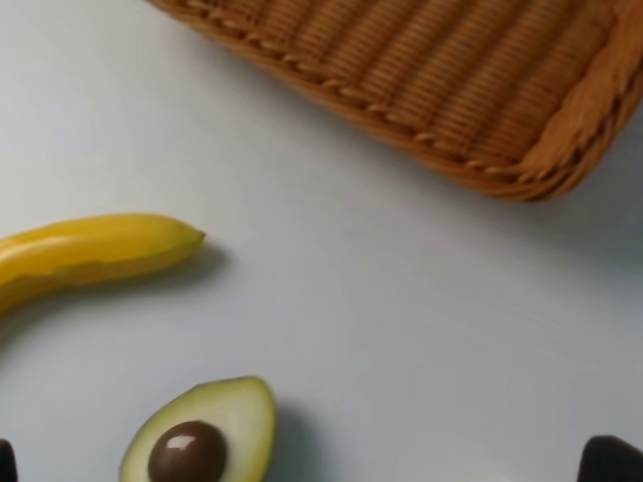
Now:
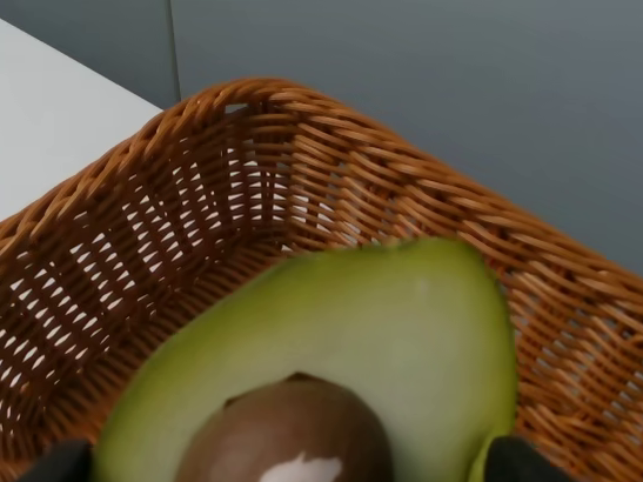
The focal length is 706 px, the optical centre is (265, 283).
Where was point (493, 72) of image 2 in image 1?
out of view
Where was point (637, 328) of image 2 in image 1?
out of view
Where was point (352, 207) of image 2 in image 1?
out of view
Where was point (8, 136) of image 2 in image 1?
out of view
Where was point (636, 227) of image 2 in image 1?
out of view
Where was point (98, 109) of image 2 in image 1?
out of view
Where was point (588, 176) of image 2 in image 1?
out of view
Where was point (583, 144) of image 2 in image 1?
out of view
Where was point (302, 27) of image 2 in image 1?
out of view
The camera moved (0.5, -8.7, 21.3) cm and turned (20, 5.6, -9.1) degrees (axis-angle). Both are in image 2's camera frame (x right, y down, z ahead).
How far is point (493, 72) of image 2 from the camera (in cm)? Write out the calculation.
In image 1: out of view, so can't triangulate
Depth ≈ 40.6 cm
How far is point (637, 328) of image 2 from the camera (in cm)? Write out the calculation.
In image 1: out of view, so can't triangulate
Depth ≈ 22.0 cm
